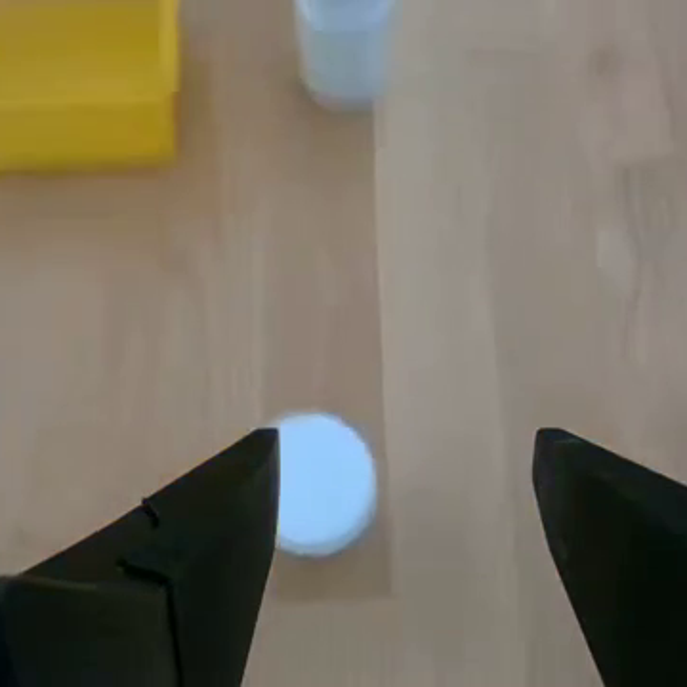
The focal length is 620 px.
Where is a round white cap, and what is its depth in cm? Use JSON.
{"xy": [327, 466], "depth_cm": 16.9}
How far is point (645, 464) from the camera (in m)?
0.240
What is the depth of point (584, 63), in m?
0.300
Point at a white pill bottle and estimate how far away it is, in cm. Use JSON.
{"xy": [348, 63], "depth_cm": 26.6}
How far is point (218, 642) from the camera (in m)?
0.073
